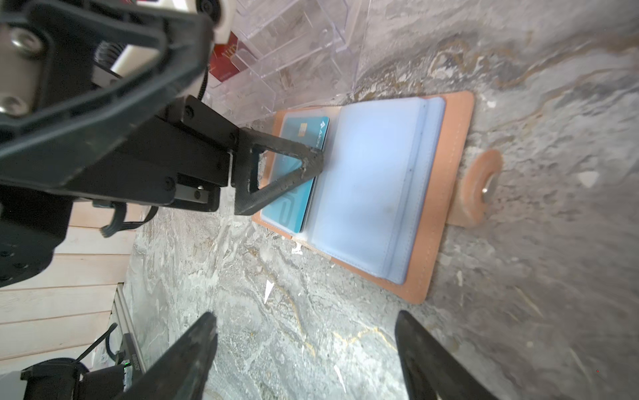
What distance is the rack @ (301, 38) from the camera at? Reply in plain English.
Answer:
Seen from the camera, the rack @ (301, 38) lies at a depth of 9.1 in.
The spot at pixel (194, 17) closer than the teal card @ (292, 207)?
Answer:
Yes
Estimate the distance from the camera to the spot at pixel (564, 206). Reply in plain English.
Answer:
The depth at the spot at pixel (564, 206) is 3.5 in.
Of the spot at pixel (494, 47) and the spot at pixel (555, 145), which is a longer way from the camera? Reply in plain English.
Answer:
Between the spot at pixel (555, 145) and the spot at pixel (494, 47), the one that lies farther from the camera is the spot at pixel (494, 47).
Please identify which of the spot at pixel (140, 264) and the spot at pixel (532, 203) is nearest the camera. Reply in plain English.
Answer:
Between the spot at pixel (140, 264) and the spot at pixel (532, 203), the one closer to the camera is the spot at pixel (532, 203).
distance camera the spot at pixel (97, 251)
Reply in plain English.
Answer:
The camera sees the spot at pixel (97, 251) at a depth of 22.5 in.
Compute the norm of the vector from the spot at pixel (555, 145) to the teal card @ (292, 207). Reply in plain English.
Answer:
The spot at pixel (555, 145) and the teal card @ (292, 207) are 5.8 in apart.
